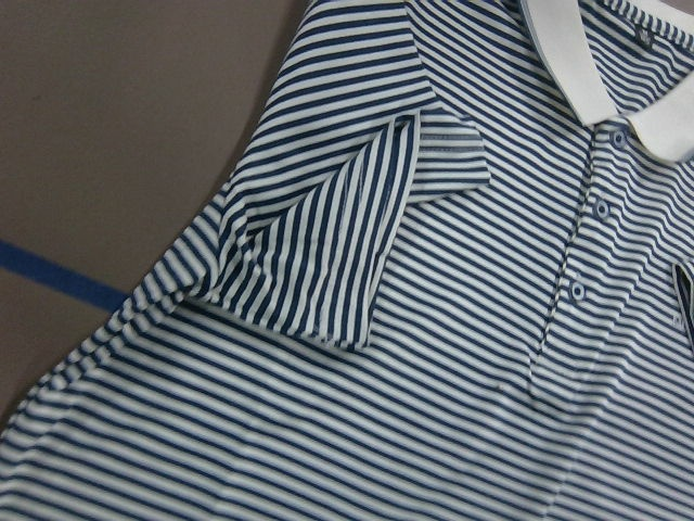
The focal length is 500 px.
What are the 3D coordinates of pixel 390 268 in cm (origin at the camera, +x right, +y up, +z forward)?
(2.1, -0.2, 24.6)

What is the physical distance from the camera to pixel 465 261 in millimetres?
255

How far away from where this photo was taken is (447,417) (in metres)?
0.24

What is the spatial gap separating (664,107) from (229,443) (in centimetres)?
32.0

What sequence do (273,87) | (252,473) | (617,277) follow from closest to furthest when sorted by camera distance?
(252,473) → (273,87) → (617,277)

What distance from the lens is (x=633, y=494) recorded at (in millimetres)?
267

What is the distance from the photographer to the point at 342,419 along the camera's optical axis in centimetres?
22.8

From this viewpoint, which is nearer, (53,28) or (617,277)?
(53,28)

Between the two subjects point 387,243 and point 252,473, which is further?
point 387,243

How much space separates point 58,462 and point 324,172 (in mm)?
162

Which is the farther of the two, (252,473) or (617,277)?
(617,277)

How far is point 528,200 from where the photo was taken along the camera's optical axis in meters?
0.27

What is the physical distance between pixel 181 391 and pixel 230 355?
2.4cm

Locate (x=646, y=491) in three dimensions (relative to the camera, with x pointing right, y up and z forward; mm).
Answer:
(161, -122, 270)

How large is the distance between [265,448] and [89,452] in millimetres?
69

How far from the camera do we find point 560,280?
27.1 cm

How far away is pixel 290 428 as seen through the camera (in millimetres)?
220

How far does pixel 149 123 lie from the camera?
222 mm

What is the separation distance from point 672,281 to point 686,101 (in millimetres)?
119

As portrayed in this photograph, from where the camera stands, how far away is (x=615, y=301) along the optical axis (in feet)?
0.92

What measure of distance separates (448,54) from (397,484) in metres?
0.22

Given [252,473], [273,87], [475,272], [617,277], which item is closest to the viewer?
[252,473]

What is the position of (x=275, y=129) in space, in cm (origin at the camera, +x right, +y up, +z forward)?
(-3.2, 6.1, 22.9)
